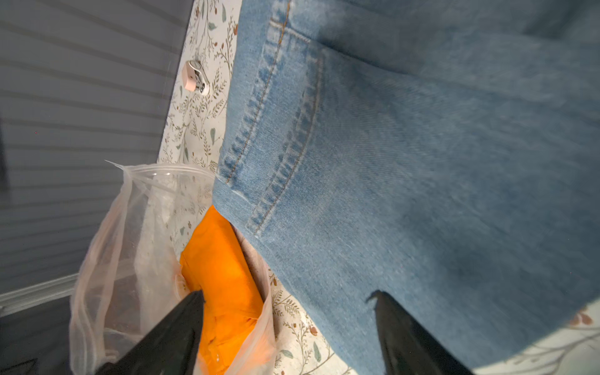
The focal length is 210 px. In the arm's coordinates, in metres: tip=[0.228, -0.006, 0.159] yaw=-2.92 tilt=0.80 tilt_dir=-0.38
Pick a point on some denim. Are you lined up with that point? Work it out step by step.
Denim: pixel (409, 176)
Where the gripper would land, going straight down: (354, 258)
Gap right in the picture ≈ 0.035 m
Gap up in the picture ≈ 0.054 m
Picture right, in the arm's axes = (cos(yaw), sin(yaw)) = (cos(-2.92), sin(-2.92)) = (-0.976, -0.220)
Picture up, in the arm's axes = (-sin(yaw), cos(yaw)) = (0.220, -0.976)
Move = gap right × picture right + gap up × picture up = 0.035 × (-0.976, -0.220) + 0.054 × (0.220, -0.976) = (-0.022, -0.060) m
New position = tip + move = (0.228, -0.006) + (-0.022, -0.060) = (0.206, -0.066) m
Distance to move = √((-0.022)² + (-0.060)²) = 0.064 m
Lined up (within 0.02 m)? 0.064 ≥ 0.02, so no
